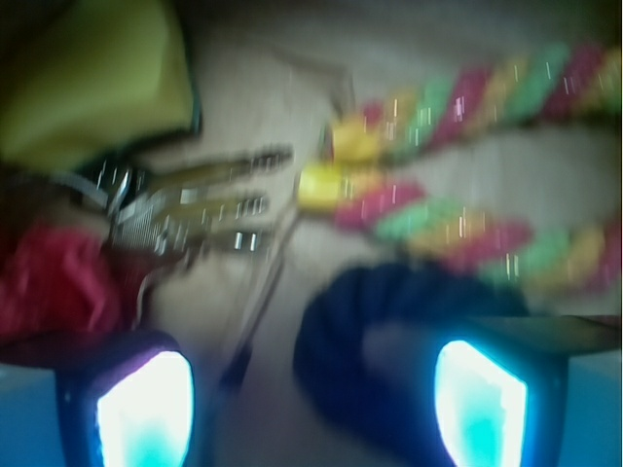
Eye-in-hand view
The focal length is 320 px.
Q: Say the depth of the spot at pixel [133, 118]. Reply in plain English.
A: 3.5 inches, roughly.
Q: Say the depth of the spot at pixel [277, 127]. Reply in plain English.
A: The spot at pixel [277, 127] sits about 4.2 inches away.
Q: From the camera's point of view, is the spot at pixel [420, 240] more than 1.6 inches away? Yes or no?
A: Yes
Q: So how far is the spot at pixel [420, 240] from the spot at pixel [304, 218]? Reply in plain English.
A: approx 1.4 inches
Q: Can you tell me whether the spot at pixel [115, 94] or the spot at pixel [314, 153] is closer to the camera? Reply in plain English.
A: The spot at pixel [115, 94] is closer to the camera.
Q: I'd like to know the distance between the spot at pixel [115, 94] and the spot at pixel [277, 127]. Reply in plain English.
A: approx 1.9 inches
